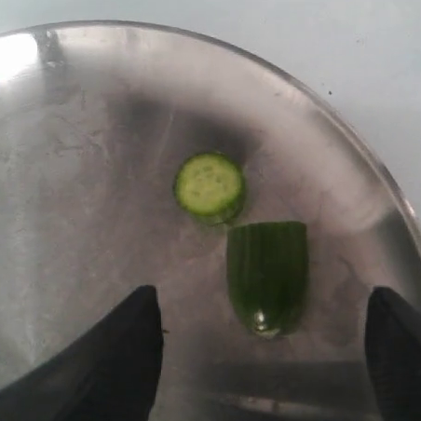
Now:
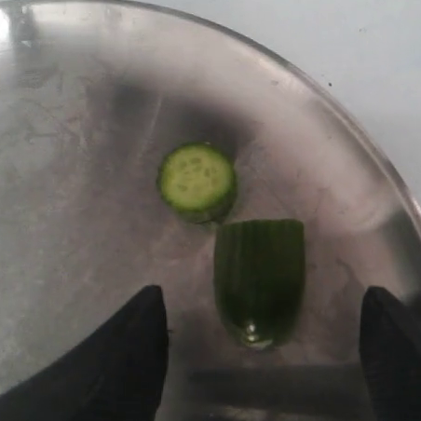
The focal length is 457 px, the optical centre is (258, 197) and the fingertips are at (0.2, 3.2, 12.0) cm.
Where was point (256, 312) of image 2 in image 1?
[265, 304]
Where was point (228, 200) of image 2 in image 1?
[238, 204]
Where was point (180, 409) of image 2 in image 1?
[197, 397]
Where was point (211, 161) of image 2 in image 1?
[222, 169]
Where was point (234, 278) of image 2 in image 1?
[245, 274]
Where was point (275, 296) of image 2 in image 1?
[281, 290]
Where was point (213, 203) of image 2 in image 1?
[224, 207]
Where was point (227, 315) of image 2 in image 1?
[240, 307]
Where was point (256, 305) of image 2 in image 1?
[265, 298]
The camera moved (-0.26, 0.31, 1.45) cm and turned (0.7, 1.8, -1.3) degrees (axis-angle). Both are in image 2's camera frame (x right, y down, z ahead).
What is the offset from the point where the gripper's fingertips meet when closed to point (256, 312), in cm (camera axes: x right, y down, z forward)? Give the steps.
In image 1: (265, 304)
Lens distortion: small
Without the rotation = (265, 304) rotated by (-0.7, -1.8, 1.3) degrees = (248, 310)
Parallax in x = 248 - 256 = -8 px, too small to triangulate
Depth by eye ≈ 11.6 cm
Right of the camera = (x - centre x) × depth / focal length = (256 - 258) × 11.6 / 457 = -0.1 cm
Down from the camera = (y - centre y) × depth / focal length = (312 - 197) × 11.6 / 457 = 2.9 cm
Offset = (right, down, depth) - fingertips = (-0.1, 2.9, 11.6) - (0.2, 3.2, 12.0) = (-0.3, -0.3, -0.4) cm
Would the fingertips close on that exact spot? yes
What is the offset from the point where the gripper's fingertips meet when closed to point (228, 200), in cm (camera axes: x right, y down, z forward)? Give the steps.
In image 1: (238, 204)
Lens distortion: small, but the parallax is too slight for a reliable depth
Depth by eye ≈ 13.8 cm
Right of the camera = (x - centre x) × depth / focal length = (228 - 258) × 13.8 / 457 = -0.9 cm
Down from the camera = (y - centre y) × depth / focal length = (200 - 197) × 13.8 / 457 = 0.1 cm
Offset = (right, down, depth) - fingertips = (-0.9, 0.1, 13.8) - (0.2, 3.2, 12.0) = (-1.1, -3.1, 1.8) cm
Would the fingertips close on that exact spot? no
